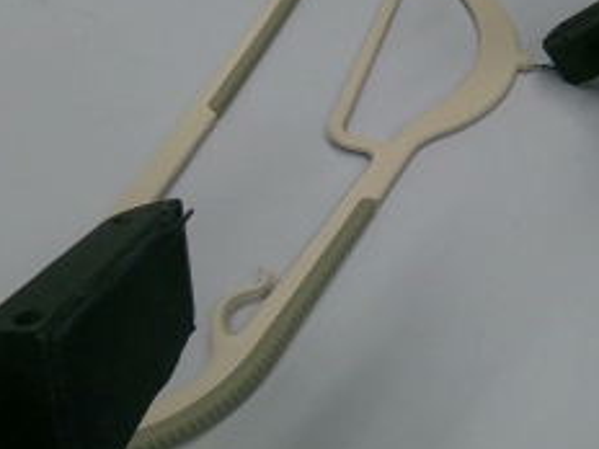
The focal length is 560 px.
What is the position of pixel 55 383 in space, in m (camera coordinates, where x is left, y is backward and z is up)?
(0.027, -0.067, -0.017)

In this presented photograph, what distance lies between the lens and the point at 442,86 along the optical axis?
237mm

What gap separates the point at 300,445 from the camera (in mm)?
153

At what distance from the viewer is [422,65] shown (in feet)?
0.805

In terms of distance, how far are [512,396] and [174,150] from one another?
0.145 m

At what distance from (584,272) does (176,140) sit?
0.155m

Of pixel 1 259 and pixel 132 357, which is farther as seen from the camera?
pixel 1 259

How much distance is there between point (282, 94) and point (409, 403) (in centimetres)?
13.8

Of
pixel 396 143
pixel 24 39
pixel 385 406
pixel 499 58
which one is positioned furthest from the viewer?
pixel 24 39

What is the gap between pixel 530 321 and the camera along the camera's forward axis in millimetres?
170

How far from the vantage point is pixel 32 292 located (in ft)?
0.238

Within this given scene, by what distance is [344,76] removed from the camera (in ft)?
0.797

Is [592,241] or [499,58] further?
[499,58]

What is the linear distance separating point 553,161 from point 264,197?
11.3 cm

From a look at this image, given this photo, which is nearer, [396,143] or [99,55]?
[396,143]

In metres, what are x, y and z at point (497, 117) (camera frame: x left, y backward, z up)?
(-0.083, -0.224, 0.045)

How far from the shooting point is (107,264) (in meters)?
0.078

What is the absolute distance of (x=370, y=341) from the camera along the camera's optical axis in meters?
0.169

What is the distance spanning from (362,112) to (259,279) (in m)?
0.088

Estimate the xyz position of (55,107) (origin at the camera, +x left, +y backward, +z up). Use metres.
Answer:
(0.097, -0.237, 0.048)

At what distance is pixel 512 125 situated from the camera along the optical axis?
0.221 metres

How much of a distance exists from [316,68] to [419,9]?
2.81 inches

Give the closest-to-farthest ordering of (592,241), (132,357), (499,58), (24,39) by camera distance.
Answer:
(132,357) → (592,241) → (499,58) → (24,39)
